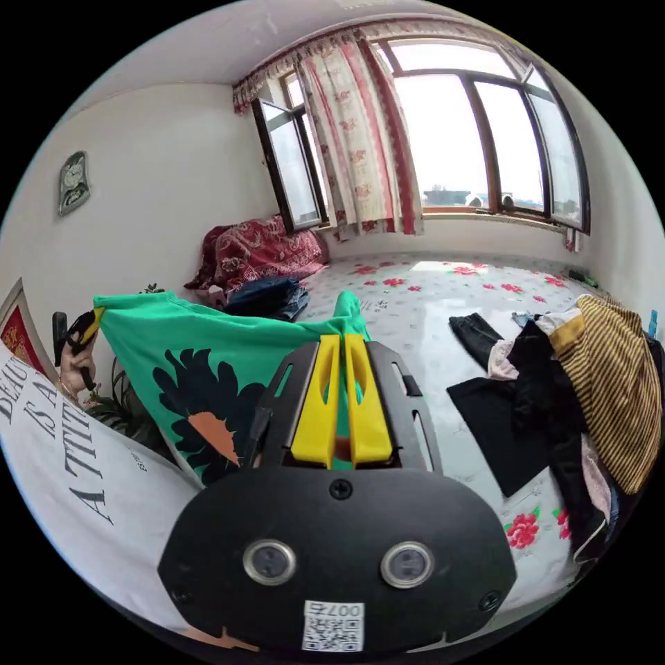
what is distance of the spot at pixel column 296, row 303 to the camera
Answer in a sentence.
The depth is 1.02 metres.
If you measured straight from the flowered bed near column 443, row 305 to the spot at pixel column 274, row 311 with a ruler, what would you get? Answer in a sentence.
The distance is about 0.92 metres.
